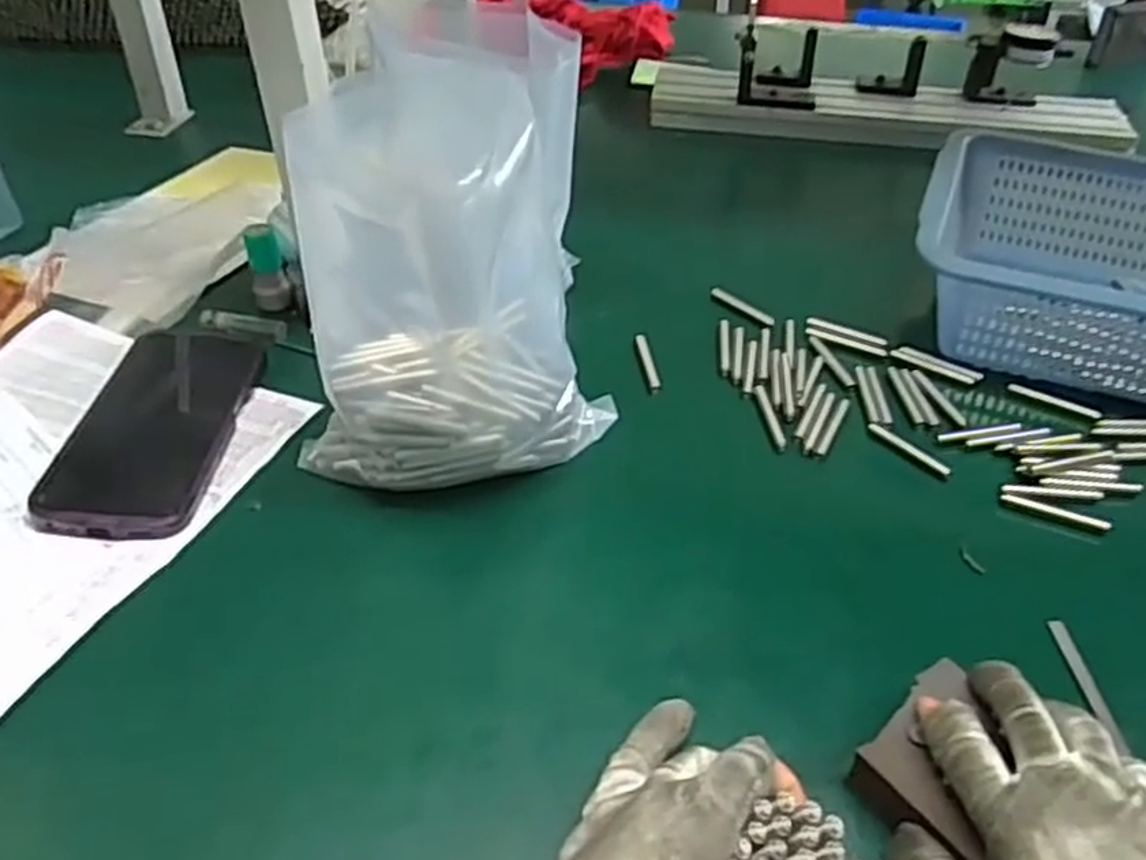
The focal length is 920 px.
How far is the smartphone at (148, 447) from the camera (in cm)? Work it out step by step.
Edge pixels: (222, 334), (89, 538)
Real size parallel to the image plane ≈ 14.2 cm
Size in the image = √((222 − 89)² + (538 − 334)²) = 244 px
Depth = focal length × real size ÷ size in the image = 920 × 14.2 ÷ 244 = 53.5 cm
